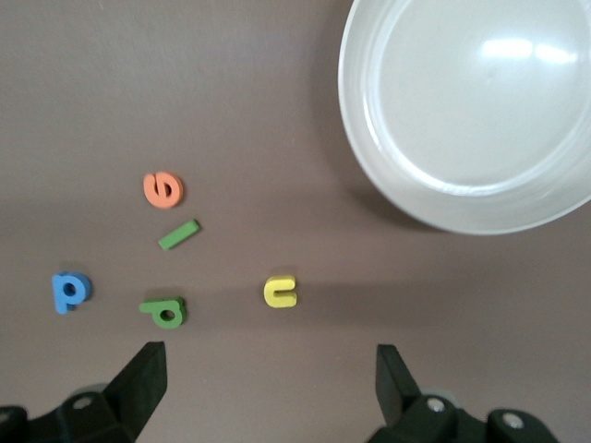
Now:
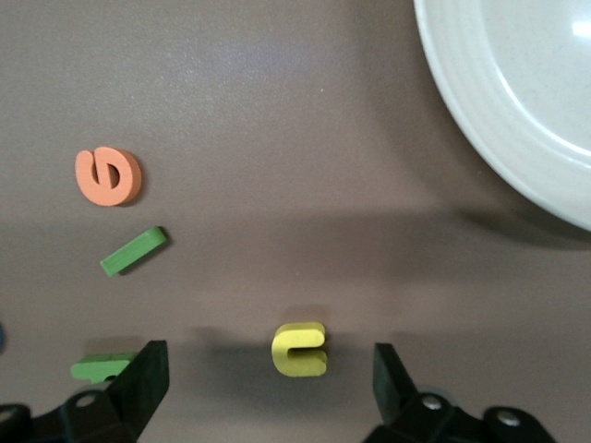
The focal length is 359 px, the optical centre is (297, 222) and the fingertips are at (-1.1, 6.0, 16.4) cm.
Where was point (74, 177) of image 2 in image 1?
[142, 190]
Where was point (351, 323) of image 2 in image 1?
[310, 275]
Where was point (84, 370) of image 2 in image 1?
[147, 307]
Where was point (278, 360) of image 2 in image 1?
[267, 298]
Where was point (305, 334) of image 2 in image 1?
[283, 282]
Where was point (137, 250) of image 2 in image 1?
[181, 234]
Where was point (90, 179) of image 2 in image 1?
[153, 192]
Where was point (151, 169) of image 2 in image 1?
[190, 185]
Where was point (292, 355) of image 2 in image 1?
[276, 295]
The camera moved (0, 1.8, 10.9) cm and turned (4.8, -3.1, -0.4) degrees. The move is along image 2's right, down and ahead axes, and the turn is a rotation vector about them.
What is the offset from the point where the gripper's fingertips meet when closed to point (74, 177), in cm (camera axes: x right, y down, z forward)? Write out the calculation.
Match in image 1: (142, 190)
Lens distortion: small
Without the rotation = (142, 190) rotated by (-4.8, 3.1, 0.4) degrees = (165, 220)
Parallax in x = 165 − 74 = 91 px
Pixels from centre = 165 − 297 = -132 px
Depth = (focal length × move right − pixels from centre × move ahead) ÷ parallax = (359 × 0 − (-132) × 10.9) ÷ 91 = (0 − (-1438.8)) ÷ 91 = 1438.8 ÷ 91 = 15.8 cm
Right of the camera ≈ -10.0 cm
Down from the camera ≈ -2.0 cm
Offset = (right, down, depth) − fingertips = (-10.0, -2.0, 15.8) − (-1.1, 6.0, 16.4) = (-8.9, -8.0, -0.6) cm
Is that point where the fingertips would close? no
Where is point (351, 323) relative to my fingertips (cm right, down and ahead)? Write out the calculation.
Match in image 1: (310, 275)
Lens distortion: small
Without the rotation = (310, 275) rotated by (-4.8, 3.1, 0.4) degrees = (329, 307)
Parallax in x = 329 − 351 = -22 px
Pixels from centre = 329 − 297 = 32 px
Depth = (focal length × move right − pixels from centre × move ahead) ÷ parallax = (359 × 0 − 32 × 10.9) ÷ (-22) = (0 − 348.8) ÷ (-22) = -348.8 ÷ (-22) = 15.9 cm
Right of the camera = (x − centre x) × depth ÷ focal length = (351 − 297) × 15.9 ÷ 359 = 2.4 cm
Down from the camera = (y − centre y) × depth ÷ focal length = (323 − 222) × 15.9 ÷ 359 = 4.5 cm
Offset = (right, down, depth) − fingertips = (2.4, 4.5, 15.9) − (-1.1, 6.0, 16.4) = (3.5, -1.5, -0.5) cm
Is that point where the fingertips would close? maybe
